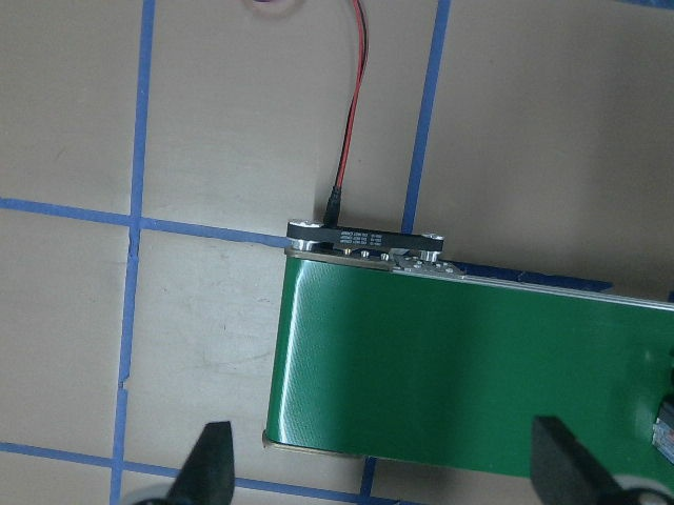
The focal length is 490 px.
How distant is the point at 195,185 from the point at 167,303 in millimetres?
110

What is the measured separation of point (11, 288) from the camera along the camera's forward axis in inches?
17.54

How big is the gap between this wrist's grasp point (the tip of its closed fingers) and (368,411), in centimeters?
22.7

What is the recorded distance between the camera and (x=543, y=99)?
0.409m

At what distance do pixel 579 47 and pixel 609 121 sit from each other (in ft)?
0.216

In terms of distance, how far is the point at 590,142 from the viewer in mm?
414

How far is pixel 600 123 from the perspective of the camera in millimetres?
411

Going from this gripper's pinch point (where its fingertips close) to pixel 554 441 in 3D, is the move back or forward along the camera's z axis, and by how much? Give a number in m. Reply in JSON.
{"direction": "back", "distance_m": 0.032}

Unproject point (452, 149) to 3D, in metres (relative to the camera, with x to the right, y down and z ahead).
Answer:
(0.096, -0.089, 0.417)

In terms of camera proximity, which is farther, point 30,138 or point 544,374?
point 30,138

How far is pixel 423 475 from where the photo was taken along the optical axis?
1.524 feet

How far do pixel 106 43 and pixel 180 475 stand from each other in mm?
405

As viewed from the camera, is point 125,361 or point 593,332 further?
point 125,361

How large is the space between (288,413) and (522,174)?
279mm

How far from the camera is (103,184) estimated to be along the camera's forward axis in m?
0.428

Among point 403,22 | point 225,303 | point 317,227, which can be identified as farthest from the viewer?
point 225,303

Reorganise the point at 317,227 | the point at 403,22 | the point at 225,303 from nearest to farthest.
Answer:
1. the point at 317,227
2. the point at 403,22
3. the point at 225,303

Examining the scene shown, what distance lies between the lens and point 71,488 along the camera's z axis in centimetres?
47.7

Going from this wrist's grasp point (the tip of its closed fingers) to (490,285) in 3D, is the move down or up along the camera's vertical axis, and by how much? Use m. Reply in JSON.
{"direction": "up", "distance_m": 0.034}

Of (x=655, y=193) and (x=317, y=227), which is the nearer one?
(x=317, y=227)

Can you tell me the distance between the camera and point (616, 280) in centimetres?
43.2

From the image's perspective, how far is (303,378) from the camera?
1.232 ft

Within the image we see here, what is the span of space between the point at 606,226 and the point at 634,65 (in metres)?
0.135

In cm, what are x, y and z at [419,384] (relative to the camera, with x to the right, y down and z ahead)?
(6.1, 10.0, 37.4)

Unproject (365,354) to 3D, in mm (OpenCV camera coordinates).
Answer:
(20, 76, 372)

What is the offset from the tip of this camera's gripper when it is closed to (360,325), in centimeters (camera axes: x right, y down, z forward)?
(0.3, -0.4, 20.8)

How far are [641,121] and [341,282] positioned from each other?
0.290 meters
